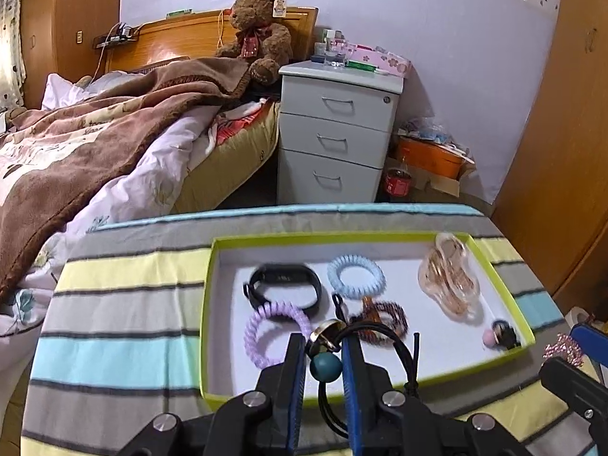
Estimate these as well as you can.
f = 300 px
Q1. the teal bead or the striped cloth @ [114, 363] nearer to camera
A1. The teal bead.

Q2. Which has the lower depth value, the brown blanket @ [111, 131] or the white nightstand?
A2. The brown blanket.

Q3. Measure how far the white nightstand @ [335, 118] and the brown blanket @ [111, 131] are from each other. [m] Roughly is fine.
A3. About 0.71 m.

